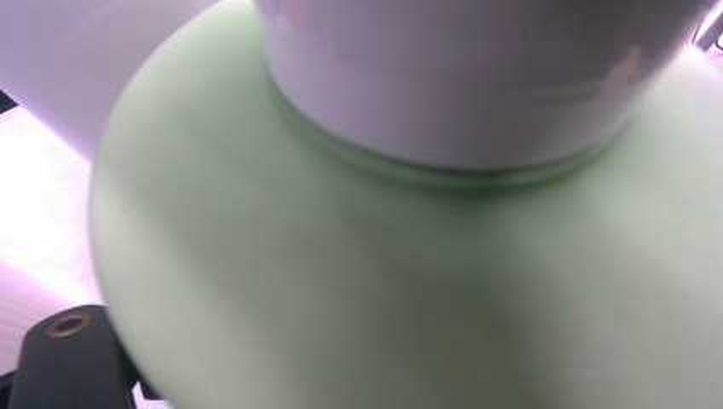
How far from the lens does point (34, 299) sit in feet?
0.726

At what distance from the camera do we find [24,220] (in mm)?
251

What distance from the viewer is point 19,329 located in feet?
0.540

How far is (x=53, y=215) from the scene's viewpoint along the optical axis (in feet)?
0.832

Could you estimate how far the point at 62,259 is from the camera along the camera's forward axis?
0.235 meters

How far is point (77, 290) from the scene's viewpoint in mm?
224

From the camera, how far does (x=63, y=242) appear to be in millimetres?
242

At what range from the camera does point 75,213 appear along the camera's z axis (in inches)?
10.03
